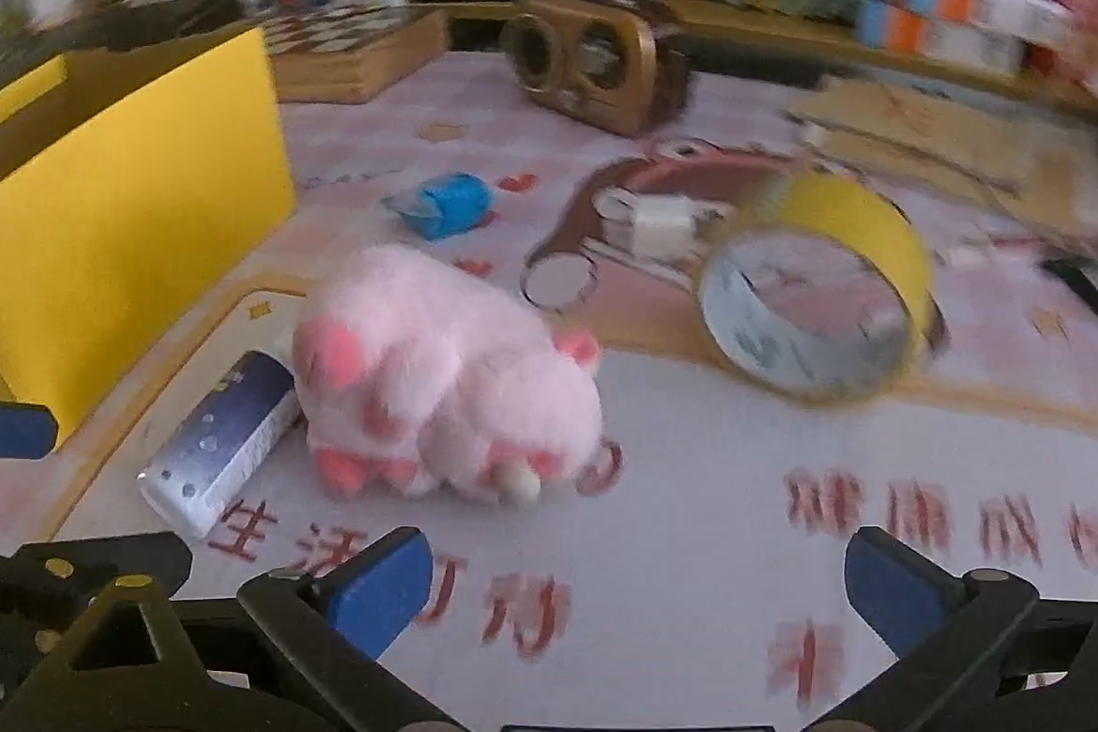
width of the yellow tape roll = 3.3 inches
distance between the yellow tape roll at (809, 365) and the chessboard box at (329, 77) = 17.7 inches
the yellow tape roll depth estimate = 11.3 inches
